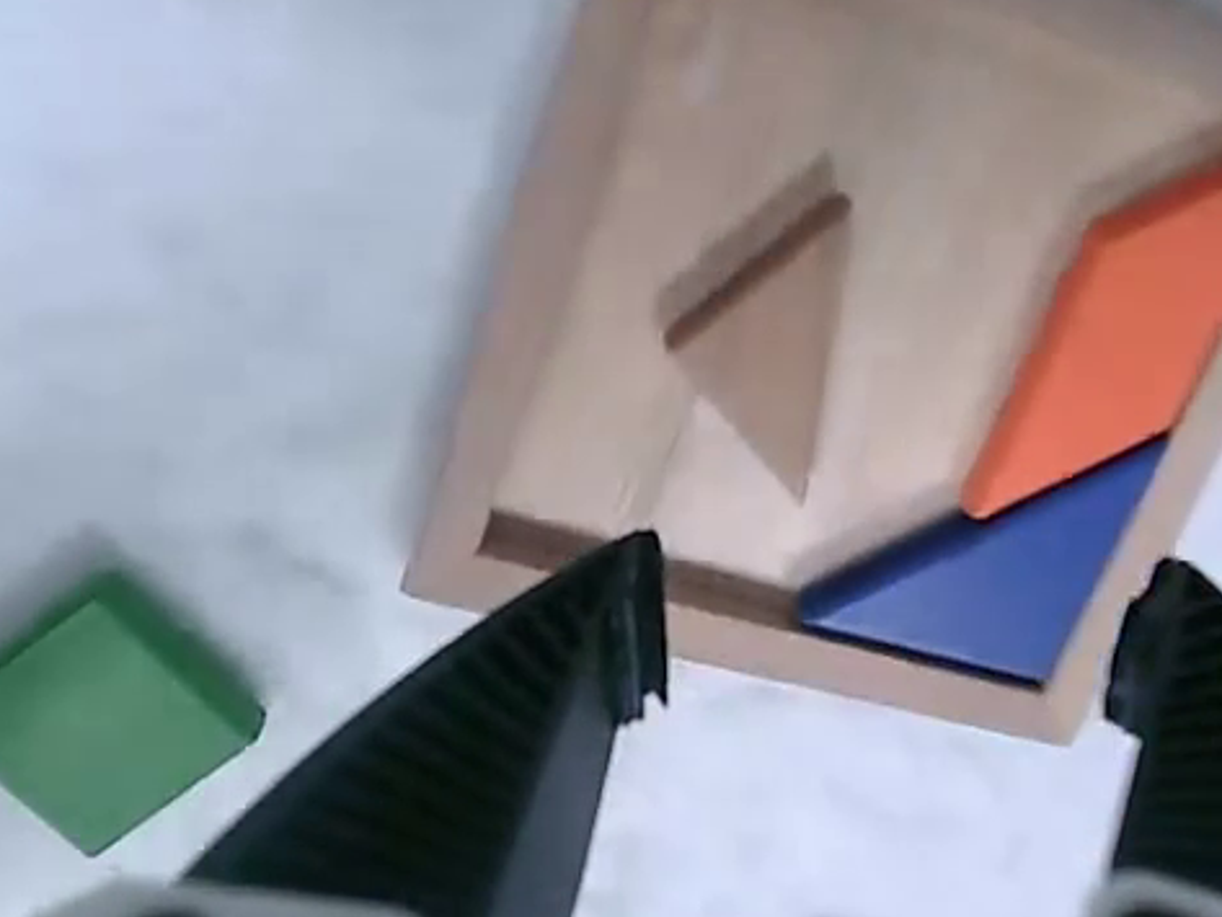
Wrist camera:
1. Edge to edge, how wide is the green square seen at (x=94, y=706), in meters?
0.036
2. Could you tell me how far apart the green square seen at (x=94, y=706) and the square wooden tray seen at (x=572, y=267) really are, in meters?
0.098
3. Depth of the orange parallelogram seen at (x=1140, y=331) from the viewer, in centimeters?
18.6
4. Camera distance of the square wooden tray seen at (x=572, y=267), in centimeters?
17.0
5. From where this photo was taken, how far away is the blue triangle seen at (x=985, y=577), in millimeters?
198
